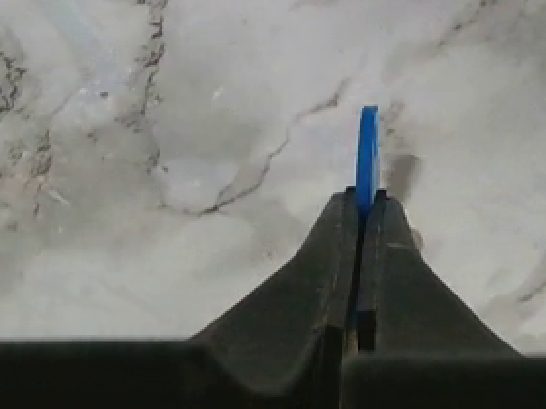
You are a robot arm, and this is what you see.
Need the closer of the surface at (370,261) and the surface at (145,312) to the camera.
The surface at (370,261)
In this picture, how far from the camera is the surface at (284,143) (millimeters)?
207 millimetres
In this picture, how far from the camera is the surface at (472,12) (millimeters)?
192 millimetres
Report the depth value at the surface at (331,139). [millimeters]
207 millimetres
